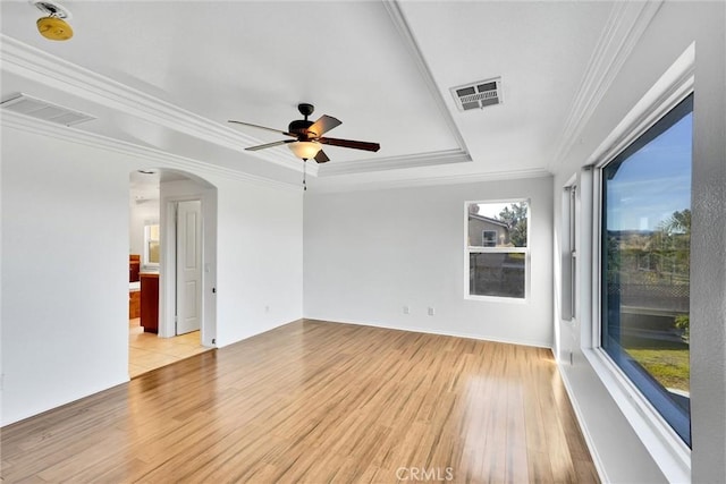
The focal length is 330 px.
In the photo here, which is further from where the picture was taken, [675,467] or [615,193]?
[615,193]

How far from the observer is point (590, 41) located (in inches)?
66.2

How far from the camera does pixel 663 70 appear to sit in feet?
4.08

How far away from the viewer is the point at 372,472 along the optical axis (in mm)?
2088

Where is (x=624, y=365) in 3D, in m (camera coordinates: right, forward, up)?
(1.58, 1.98, -0.75)

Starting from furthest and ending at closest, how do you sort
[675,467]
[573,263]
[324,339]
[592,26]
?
[324,339] > [573,263] > [592,26] > [675,467]

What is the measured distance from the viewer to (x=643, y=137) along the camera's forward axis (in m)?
1.71

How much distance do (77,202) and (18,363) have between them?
1386 mm

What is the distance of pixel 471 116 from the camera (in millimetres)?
2641

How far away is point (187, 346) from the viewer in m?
4.53

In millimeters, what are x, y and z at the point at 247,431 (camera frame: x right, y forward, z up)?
(-881, 2512, -1450)

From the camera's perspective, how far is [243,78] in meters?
2.27

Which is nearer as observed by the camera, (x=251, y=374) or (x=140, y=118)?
(x=140, y=118)

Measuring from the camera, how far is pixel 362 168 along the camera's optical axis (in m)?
4.64

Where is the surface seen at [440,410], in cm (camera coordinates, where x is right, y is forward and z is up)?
(67, 283, -146)

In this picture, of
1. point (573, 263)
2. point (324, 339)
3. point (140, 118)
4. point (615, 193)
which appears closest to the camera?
point (615, 193)

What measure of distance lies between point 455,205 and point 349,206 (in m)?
1.82

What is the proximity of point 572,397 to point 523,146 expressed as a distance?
2.44 metres

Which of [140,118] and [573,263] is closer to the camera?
[140,118]

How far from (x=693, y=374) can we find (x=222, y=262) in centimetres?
456

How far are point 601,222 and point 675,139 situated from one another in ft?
3.74

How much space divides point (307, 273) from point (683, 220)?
5.36m

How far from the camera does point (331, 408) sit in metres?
2.87
